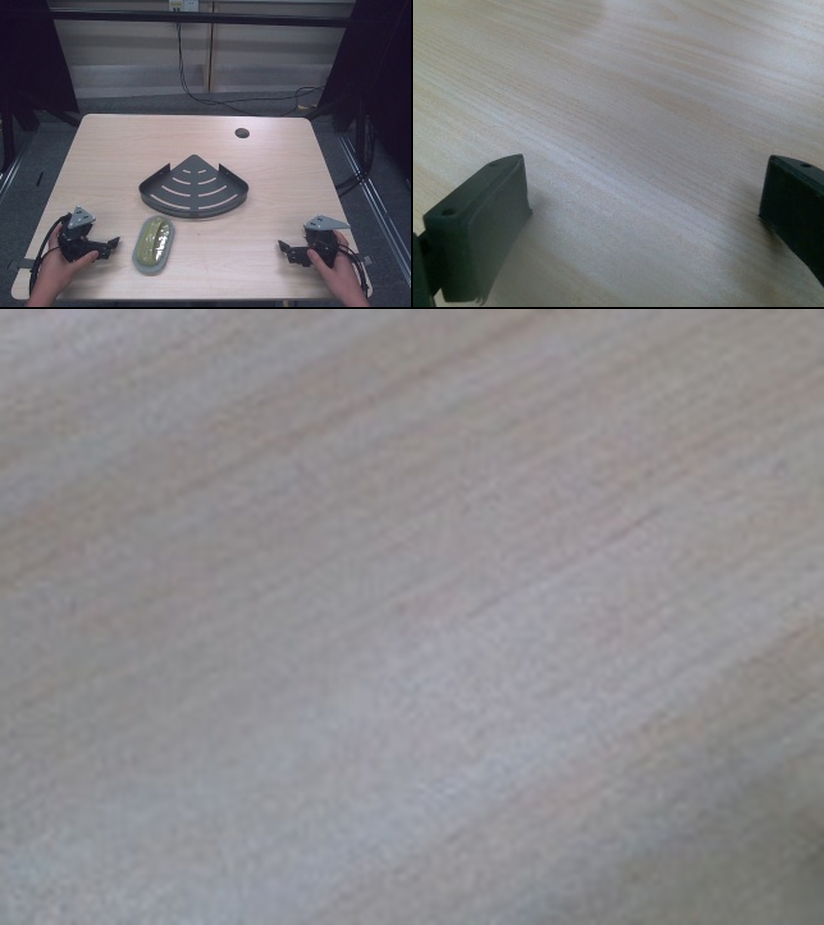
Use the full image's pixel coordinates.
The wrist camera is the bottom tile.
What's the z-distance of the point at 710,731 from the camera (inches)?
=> approx. 4.3 inches
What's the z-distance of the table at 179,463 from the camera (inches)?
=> approx. 4.5 inches
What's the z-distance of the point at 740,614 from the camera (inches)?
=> approx. 4.6 inches
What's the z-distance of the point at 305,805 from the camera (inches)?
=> approx. 3.9 inches
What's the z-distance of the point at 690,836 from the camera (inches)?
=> approx. 4.1 inches
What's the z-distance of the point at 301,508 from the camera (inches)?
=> approx. 4.5 inches
